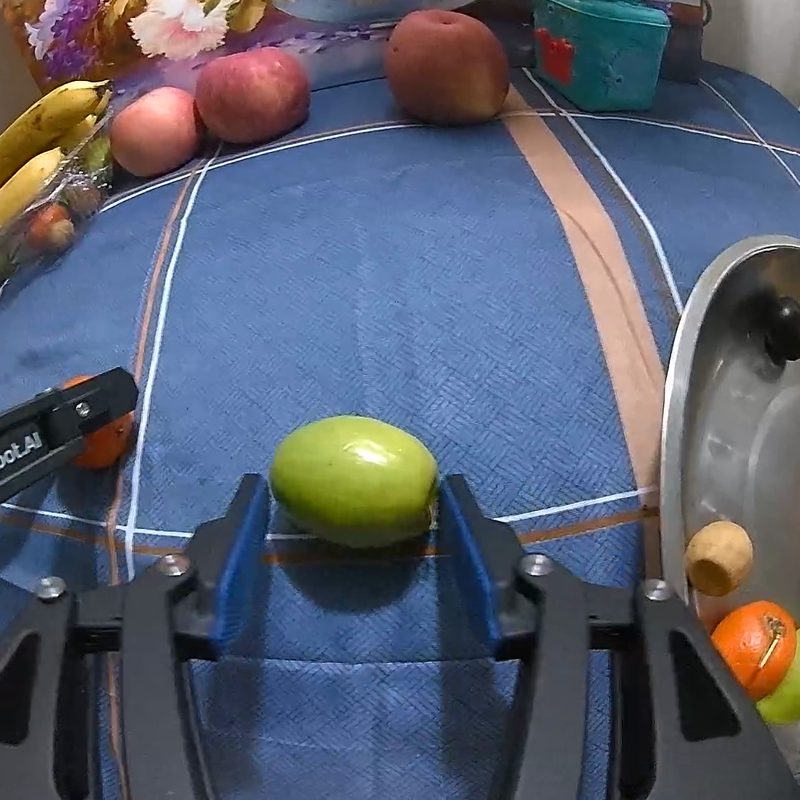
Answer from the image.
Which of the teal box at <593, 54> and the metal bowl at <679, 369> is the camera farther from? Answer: The teal box
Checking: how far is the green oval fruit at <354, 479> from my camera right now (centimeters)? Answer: Approx. 10.9 centimeters
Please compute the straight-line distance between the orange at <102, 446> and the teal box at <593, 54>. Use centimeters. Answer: Approx. 33.7 centimeters
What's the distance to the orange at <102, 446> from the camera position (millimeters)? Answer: Approx. 152 millimeters
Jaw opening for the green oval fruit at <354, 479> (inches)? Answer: Approx. 1.9 inches
